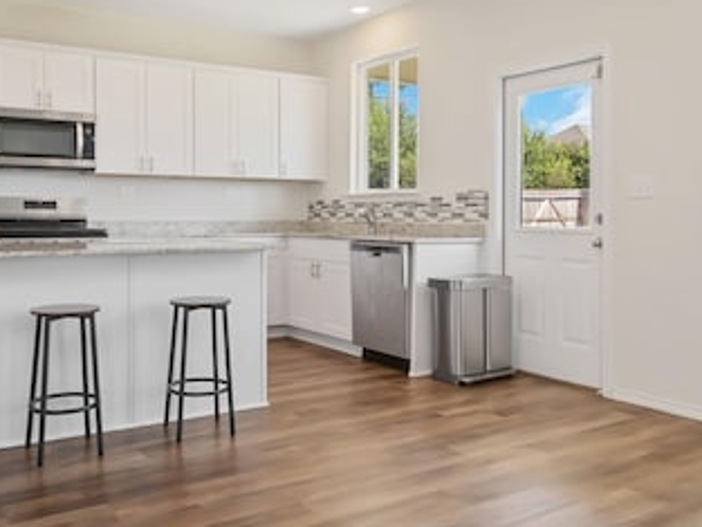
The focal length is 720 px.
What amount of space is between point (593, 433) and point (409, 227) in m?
2.61

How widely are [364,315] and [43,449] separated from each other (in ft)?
8.96

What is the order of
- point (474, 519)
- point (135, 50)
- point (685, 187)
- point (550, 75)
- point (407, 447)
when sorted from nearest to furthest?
1. point (474, 519)
2. point (407, 447)
3. point (685, 187)
4. point (550, 75)
5. point (135, 50)

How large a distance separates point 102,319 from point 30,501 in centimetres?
108

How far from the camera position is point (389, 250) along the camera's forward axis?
5.09 meters

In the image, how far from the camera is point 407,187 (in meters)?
6.12

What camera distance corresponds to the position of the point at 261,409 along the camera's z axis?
402 cm

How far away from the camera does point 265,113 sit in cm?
653

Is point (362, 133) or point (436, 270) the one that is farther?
point (362, 133)

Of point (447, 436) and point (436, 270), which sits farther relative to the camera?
point (436, 270)

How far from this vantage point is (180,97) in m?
6.01

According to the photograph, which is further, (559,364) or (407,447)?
(559,364)

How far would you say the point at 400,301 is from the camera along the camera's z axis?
5.04m

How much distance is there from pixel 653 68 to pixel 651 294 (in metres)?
1.28

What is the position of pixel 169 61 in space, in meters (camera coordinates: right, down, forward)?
(-1.55, -1.71, 5.90)

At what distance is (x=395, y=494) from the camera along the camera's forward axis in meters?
2.87

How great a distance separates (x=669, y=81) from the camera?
13.6ft

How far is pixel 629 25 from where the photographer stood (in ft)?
14.2

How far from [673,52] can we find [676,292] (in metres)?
1.32

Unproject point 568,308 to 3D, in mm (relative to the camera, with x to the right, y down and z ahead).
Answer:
(1372, 280, 4807)

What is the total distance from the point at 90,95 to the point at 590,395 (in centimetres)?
423

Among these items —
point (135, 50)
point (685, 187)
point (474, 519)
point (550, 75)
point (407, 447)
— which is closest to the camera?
point (474, 519)

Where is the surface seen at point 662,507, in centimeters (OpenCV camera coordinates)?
(114, 90, 284)
